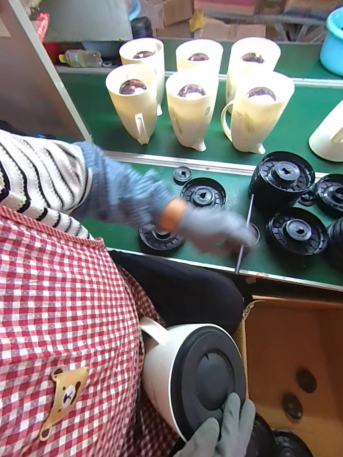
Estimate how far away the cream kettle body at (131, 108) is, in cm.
61.2
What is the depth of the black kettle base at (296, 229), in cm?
49.6
